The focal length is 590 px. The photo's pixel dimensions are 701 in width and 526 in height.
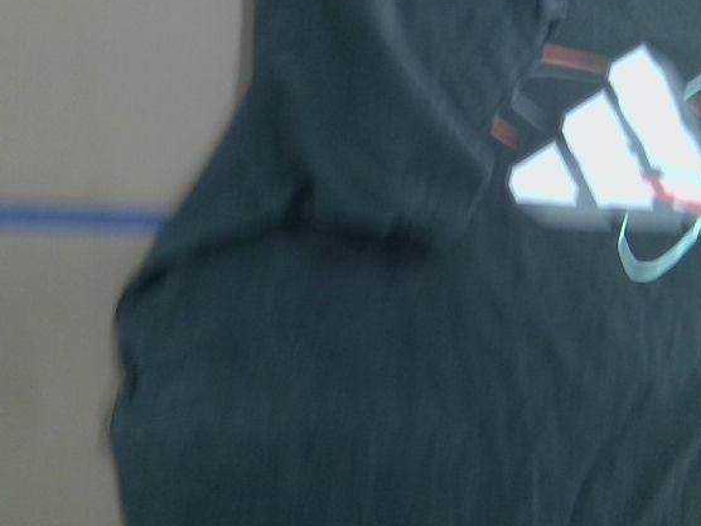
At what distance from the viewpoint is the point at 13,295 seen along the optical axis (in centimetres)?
24.0

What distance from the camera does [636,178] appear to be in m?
0.339

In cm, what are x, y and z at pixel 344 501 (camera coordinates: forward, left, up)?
(26.1, 0.3, -10.7)

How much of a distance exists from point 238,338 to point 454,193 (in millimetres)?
126

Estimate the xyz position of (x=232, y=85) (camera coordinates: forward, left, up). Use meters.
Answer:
(0.284, 0.057, 0.086)

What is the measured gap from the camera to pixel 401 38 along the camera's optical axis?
30.6 centimetres

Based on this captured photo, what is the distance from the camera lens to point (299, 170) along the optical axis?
0.276m

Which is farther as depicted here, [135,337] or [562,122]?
[562,122]

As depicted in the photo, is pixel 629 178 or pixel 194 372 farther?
pixel 629 178

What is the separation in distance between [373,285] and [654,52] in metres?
0.240

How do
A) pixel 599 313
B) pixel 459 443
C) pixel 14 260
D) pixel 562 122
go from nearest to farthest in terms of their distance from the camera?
1. pixel 14 260
2. pixel 459 443
3. pixel 599 313
4. pixel 562 122

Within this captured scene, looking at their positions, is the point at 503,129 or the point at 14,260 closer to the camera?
the point at 14,260

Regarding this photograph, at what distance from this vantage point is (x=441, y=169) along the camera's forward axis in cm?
29.1

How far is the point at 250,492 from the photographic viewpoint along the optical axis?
0.819 feet

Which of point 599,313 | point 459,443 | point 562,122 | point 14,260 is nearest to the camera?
point 14,260

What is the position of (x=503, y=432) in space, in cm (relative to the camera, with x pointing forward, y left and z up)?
(28.9, -7.6, -8.3)

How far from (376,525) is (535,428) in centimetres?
9.3

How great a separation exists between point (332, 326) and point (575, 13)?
0.240 metres

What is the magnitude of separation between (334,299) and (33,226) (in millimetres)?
133

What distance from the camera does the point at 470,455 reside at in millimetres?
282

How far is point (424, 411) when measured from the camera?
0.912 ft

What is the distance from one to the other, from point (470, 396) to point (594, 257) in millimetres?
108

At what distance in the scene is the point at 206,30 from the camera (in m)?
0.285
